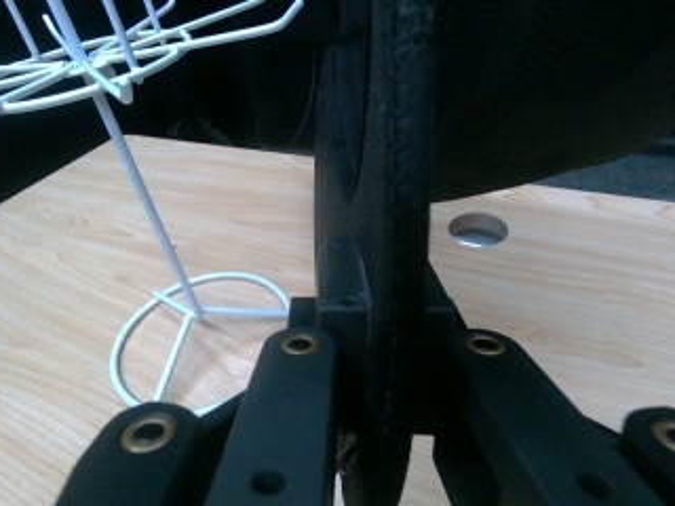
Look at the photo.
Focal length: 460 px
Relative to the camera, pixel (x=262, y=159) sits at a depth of 0.562 metres.
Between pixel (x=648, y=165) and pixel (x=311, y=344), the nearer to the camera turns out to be pixel (x=311, y=344).
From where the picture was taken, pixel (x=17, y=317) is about 0.382 metres away.
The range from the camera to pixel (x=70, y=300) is 0.391 metres.
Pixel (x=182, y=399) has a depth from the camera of 0.299 metres.
